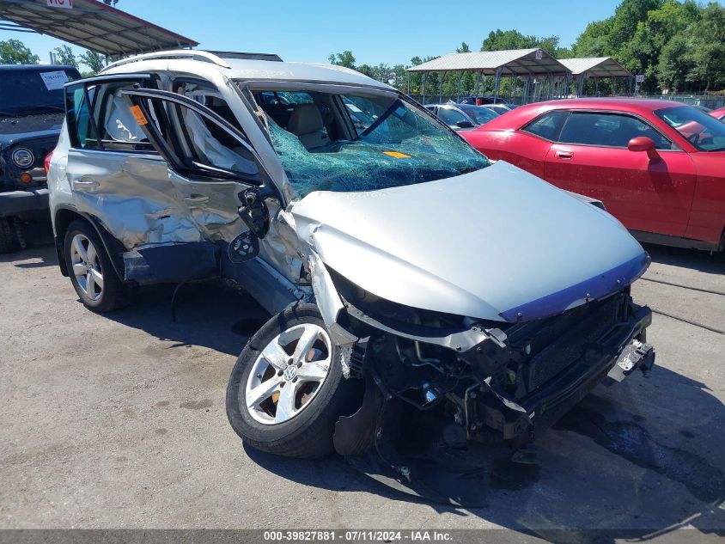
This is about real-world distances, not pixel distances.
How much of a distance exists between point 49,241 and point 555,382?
7326 mm

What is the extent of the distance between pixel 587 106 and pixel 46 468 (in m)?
6.31

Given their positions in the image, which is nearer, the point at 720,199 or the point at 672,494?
the point at 672,494

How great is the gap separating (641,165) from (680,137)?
1.48 ft

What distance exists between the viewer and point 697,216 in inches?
233

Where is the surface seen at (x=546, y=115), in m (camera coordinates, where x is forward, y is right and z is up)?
(7.11, 2.20, 1.87)

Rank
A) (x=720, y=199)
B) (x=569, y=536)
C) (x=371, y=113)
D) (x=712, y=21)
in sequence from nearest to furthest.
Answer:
(x=569, y=536), (x=371, y=113), (x=720, y=199), (x=712, y=21)

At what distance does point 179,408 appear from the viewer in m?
3.66

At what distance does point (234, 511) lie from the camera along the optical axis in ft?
9.07

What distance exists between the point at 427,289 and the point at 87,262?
11.7 feet

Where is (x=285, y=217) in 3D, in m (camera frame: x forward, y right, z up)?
(3.21, -0.41, 0.29)

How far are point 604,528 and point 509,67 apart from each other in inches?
1446

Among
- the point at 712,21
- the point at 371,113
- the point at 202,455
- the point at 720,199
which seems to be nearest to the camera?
the point at 202,455

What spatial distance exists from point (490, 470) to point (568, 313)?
0.90m

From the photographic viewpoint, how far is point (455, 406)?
103 inches

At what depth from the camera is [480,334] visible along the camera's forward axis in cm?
243

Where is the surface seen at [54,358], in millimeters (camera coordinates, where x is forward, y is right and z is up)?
(4338, -2244, -632)

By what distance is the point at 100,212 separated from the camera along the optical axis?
4624mm

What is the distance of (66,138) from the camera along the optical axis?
16.9 feet

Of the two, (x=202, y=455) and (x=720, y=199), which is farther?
(x=720, y=199)

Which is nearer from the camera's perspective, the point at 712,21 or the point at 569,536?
the point at 569,536

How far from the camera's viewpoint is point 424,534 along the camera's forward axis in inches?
102

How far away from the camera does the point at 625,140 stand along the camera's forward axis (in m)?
6.42
